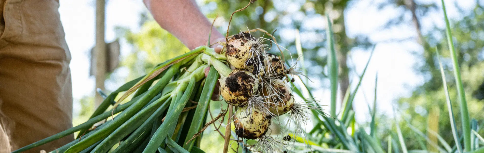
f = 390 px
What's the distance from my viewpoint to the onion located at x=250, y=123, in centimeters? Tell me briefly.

From the lens, the onion located at x=250, y=123 is about 71.7 cm away.

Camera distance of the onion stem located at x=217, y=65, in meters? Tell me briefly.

The camera sees the onion stem located at x=217, y=65 at a depth of 0.781 m.

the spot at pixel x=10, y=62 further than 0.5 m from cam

yes

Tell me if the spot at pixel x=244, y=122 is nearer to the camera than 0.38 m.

no

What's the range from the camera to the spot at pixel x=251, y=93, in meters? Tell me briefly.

From where the picture was taken, the spot at pixel x=251, y=93 is about 0.707 m away.

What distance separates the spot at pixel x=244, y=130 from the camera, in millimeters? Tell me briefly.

The spot at pixel x=244, y=130 is at a depth of 731 mm.

